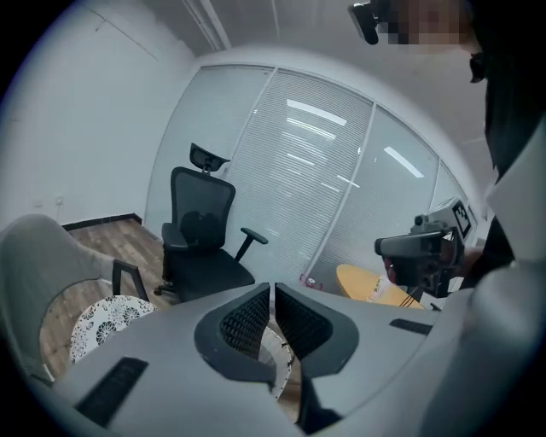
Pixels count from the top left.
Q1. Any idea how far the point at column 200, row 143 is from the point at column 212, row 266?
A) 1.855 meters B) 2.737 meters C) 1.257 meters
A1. C)

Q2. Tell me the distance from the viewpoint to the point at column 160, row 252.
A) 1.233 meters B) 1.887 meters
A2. A)

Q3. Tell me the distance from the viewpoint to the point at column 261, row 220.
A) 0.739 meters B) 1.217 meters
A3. B)

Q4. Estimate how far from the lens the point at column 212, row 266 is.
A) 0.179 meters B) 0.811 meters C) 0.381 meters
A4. B)

